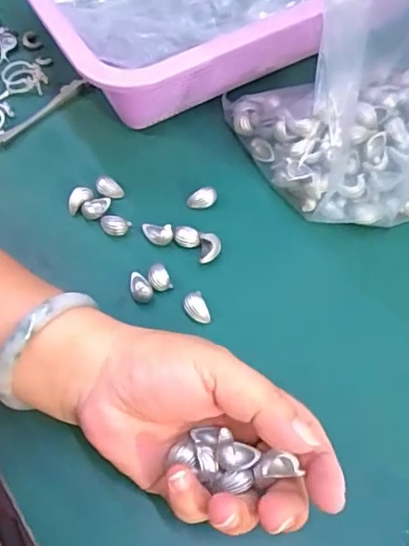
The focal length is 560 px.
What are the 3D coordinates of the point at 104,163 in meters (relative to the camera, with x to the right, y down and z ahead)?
(-0.070, -0.075, 0.376)

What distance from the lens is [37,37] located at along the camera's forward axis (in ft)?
1.389

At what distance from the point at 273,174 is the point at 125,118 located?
0.106m

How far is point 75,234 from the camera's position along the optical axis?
1.177ft

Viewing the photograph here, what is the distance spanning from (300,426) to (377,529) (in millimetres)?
103

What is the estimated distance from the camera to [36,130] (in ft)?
1.279

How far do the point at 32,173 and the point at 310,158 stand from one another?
185 millimetres

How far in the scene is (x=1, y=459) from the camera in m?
0.295

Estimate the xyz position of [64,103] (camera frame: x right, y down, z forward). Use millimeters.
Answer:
(-104, -125, 400)

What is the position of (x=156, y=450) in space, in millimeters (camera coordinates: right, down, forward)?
(-24, 83, 261)

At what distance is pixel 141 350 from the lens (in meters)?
0.252

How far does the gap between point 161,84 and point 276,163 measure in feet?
0.339

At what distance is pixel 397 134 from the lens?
37.6cm

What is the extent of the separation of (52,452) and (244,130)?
245 mm

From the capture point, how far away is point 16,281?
0.279m

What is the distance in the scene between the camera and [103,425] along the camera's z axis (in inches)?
9.96

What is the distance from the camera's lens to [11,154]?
378 mm

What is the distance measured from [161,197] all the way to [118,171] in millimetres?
35
